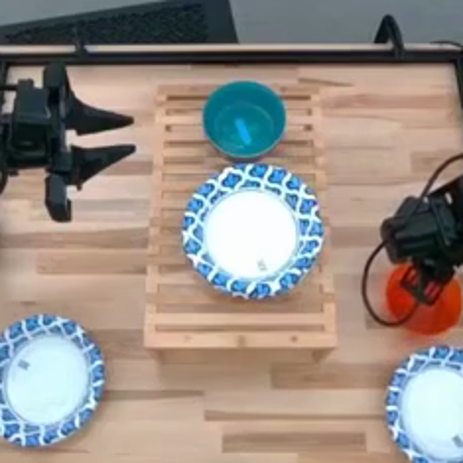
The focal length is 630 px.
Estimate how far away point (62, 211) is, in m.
0.661
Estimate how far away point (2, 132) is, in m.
0.685
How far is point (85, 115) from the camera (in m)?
0.717
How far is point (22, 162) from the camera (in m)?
0.692
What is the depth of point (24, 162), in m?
0.692
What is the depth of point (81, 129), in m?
0.742
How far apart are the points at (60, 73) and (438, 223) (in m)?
0.495
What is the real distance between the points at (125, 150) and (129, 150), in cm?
0.5
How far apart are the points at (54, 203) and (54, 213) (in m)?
0.022
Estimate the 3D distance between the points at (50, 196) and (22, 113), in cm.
8.9
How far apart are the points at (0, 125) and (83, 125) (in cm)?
9.2
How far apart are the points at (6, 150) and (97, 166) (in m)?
0.099
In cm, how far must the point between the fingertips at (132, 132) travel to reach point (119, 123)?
2.2
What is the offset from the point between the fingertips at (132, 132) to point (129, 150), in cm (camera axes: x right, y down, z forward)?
-0.3, 2.0, -1.1
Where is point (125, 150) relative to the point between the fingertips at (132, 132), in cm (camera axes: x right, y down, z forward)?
-0.7, 2.0, -1.5
